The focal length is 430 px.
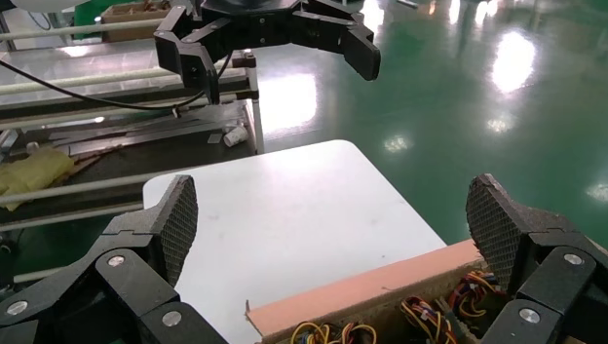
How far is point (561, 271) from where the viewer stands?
9.5 cm

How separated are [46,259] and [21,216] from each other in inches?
13.65

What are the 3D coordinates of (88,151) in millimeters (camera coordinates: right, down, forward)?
(-800, -77, 1566)

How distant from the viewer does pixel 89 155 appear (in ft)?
5.08

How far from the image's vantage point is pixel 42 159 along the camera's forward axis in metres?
1.47

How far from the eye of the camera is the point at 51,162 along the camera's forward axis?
57.91 inches

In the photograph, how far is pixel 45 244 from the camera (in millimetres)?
1763

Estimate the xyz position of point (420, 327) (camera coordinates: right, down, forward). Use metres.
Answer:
(0.114, 0.152, 0.417)

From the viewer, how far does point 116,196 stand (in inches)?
58.42

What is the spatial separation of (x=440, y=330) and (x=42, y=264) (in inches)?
68.02

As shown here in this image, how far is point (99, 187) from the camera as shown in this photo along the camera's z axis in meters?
1.45

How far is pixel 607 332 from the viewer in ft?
0.31

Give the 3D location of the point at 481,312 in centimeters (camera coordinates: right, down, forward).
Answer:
(18.9, 14.9, 45.3)

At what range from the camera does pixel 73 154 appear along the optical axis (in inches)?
61.03
